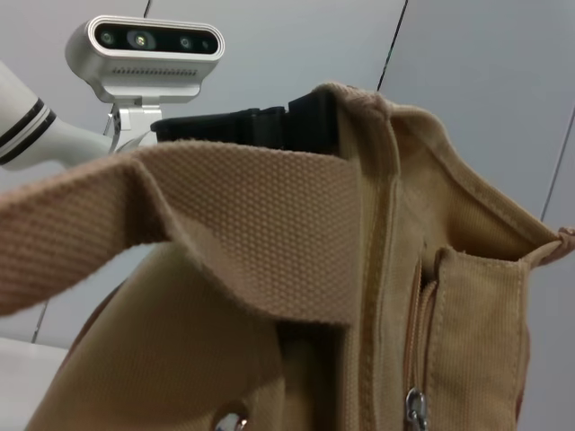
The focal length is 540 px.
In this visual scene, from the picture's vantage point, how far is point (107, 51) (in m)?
0.298

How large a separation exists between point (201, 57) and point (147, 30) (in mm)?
33

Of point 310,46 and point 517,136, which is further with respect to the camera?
point 310,46

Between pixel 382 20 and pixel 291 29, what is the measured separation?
0.589 ft

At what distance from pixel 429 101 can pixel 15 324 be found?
0.671 m

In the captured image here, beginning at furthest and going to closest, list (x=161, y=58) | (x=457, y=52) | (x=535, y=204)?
(x=457, y=52), (x=535, y=204), (x=161, y=58)

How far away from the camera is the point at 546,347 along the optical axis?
575 mm

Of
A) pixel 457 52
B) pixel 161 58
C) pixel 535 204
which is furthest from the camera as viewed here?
pixel 457 52

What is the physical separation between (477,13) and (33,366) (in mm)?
762

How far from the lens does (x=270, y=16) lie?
85.2cm

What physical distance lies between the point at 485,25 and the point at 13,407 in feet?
2.485

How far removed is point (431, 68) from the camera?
858 millimetres

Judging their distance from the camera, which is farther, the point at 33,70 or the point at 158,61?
the point at 33,70

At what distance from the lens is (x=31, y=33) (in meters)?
0.705

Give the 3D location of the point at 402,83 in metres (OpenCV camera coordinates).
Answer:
(0.182, -0.223, 0.907)

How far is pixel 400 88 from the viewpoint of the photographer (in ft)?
2.988

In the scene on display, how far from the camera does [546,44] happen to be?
68.8 centimetres

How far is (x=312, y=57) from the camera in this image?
35.25 inches

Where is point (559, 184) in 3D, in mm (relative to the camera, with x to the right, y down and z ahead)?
(298, -37, 616)

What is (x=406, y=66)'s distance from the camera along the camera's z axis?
912 mm

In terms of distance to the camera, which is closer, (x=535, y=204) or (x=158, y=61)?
(x=158, y=61)

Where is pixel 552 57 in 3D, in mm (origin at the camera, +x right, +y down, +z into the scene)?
(317, -195, 674)
